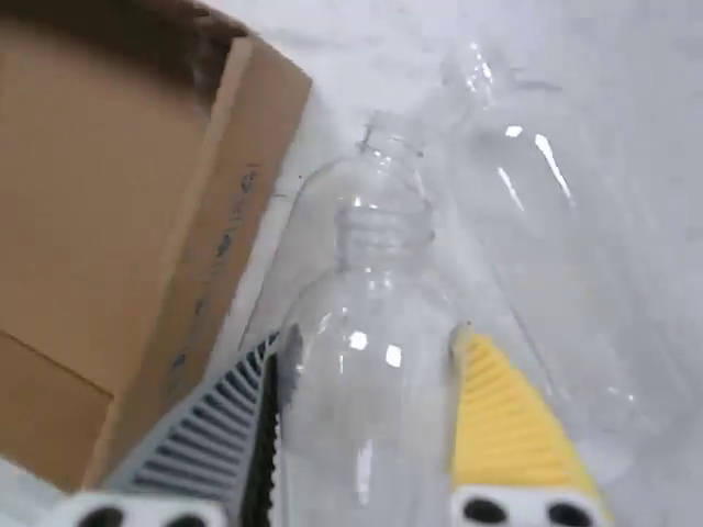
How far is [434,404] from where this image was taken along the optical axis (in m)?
0.124

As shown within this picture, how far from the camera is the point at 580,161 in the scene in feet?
0.531

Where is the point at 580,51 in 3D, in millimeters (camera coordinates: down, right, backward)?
(-68, 72, -157)

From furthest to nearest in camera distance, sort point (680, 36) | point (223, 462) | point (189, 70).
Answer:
point (189, 70), point (680, 36), point (223, 462)

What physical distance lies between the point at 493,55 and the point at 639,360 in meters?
0.114

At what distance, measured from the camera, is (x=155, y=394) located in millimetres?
174

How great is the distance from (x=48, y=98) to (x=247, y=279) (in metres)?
0.121

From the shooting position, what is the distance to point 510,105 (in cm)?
16.5

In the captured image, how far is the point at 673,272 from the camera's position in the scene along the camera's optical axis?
0.160 meters

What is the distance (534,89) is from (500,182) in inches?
1.23

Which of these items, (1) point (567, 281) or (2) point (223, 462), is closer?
(2) point (223, 462)

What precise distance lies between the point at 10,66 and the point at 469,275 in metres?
0.220

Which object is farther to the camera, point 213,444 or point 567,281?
point 567,281

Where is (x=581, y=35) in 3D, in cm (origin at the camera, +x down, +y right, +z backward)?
(-7.3, 7.2, -15.7)

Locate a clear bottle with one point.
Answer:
[368, 363]

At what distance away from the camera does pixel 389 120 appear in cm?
17.9

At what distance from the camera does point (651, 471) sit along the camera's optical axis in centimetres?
17.5

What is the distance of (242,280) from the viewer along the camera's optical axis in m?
0.207
